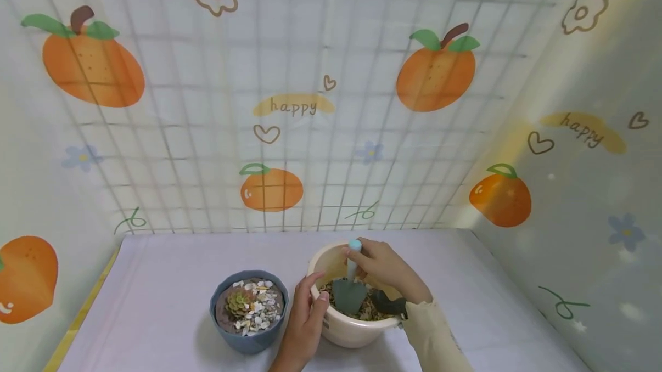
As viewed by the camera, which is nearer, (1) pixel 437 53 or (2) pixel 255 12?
(2) pixel 255 12

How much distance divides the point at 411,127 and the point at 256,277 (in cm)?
47.2

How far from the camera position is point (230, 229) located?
0.76m

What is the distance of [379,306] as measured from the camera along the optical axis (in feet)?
1.50

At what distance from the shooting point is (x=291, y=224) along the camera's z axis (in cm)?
78.1

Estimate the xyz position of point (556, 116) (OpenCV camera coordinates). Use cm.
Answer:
(45.9, -15.9, 60.8)

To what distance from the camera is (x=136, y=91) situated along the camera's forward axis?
0.45 m

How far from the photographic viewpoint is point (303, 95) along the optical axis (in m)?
0.52

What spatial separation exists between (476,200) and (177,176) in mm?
786

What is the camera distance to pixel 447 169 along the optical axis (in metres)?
0.72

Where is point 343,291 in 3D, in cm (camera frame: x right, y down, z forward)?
(2.5, 25.0, 59.2)

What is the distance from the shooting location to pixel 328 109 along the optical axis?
0.55 metres

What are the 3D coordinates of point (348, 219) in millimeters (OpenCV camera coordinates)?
(49, 108, 801)

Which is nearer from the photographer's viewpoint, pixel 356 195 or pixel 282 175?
pixel 282 175

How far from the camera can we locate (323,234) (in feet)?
2.67

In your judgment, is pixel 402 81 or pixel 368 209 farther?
pixel 368 209

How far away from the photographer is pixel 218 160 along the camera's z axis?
0.59 meters

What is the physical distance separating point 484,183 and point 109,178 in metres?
0.93

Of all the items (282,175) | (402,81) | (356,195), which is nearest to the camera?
(402,81)

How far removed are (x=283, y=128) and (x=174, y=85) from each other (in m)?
0.22

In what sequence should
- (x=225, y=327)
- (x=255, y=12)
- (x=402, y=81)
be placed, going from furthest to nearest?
(x=402, y=81)
(x=225, y=327)
(x=255, y=12)

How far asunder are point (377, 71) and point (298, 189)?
0.35 metres

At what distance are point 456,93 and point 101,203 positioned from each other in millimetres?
832
